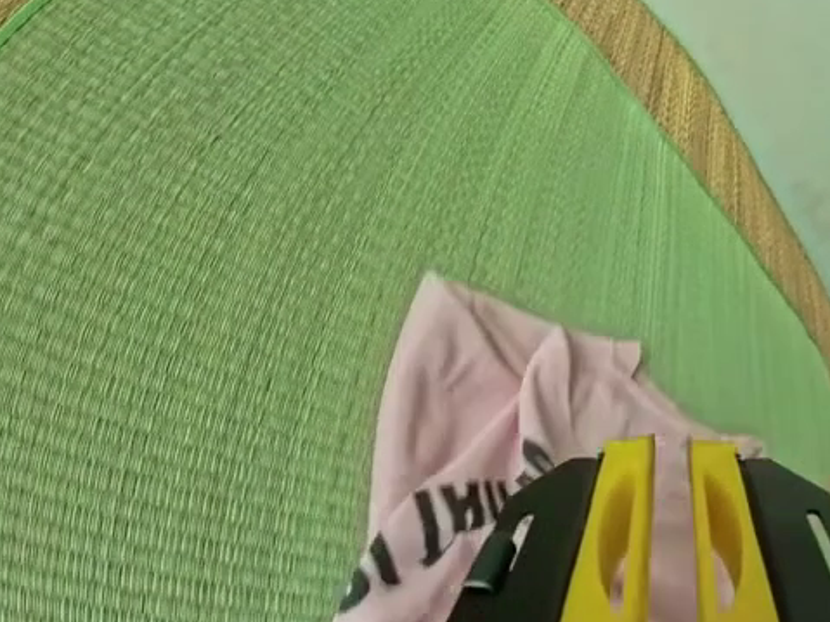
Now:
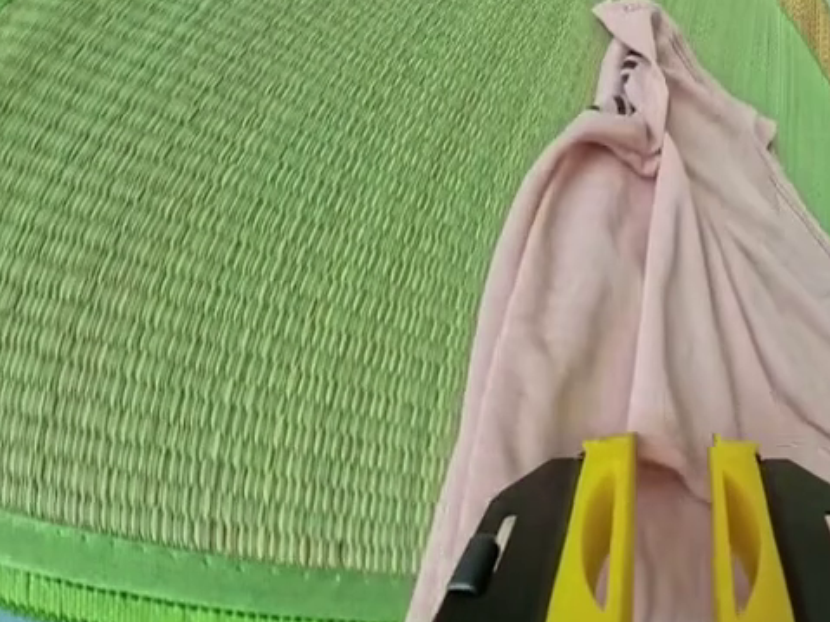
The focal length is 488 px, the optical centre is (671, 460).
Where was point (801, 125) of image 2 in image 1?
[684, 285]
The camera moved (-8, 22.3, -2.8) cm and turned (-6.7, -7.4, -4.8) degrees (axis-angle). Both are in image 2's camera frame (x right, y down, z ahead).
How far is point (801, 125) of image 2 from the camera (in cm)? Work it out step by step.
Same point in image 1: (684, 285)
Lens distortion: too large to triangulate
Depth ≈ 62.5 cm
